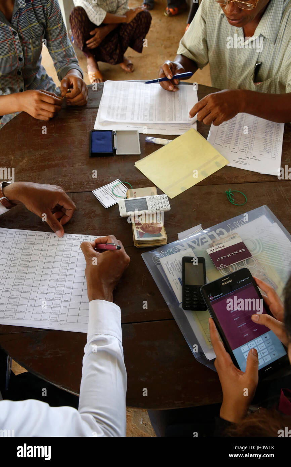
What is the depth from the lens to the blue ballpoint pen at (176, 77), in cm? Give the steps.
Edge pixels: (145, 83), (193, 73)
Actual span across the view ≈ 20.9 cm
Span in the image = √((193 − 145)² + (83 − 73)²) = 49 px
Focal length ≈ 310 px
Distance from the camera = focal length × actual span / span in the image = 310 × 20.9 / 49 = 132.2 cm
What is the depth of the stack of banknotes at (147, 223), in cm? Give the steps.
Edge pixels: (141, 188), (150, 247)
Actual span across the view ≈ 19.0 cm
Span in the image = √((150 − 141)² + (247 − 188)²) = 60 px
Distance from the camera = focal length × actual span / span in the image = 310 × 19.0 / 60 = 98.2 cm
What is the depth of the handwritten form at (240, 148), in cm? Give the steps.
Edge pixels: (206, 139), (282, 139)
Actual span across the view ≈ 30.0 cm
Span in the image = 282 − 206 = 76 px
Distance from the camera = focal length × actual span / span in the image = 310 × 30.0 / 76 = 122.4 cm
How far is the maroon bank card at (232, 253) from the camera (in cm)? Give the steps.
Edge pixels: (211, 260), (246, 246)
Actual span across the view ≈ 11.5 cm
Span in the image = √((246 − 211)² + (260 − 246)²) = 38 px
Distance from the camera = focal length × actual span / span in the image = 310 × 11.5 / 38 = 93.8 cm
